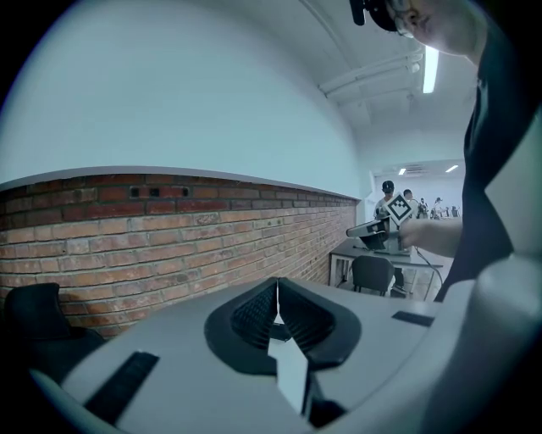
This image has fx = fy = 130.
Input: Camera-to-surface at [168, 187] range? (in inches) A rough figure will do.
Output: 16
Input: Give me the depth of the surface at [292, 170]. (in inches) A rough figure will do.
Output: 28
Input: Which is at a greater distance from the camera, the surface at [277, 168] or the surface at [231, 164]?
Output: surface at [277, 168]
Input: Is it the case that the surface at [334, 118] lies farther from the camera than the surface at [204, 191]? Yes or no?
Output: yes
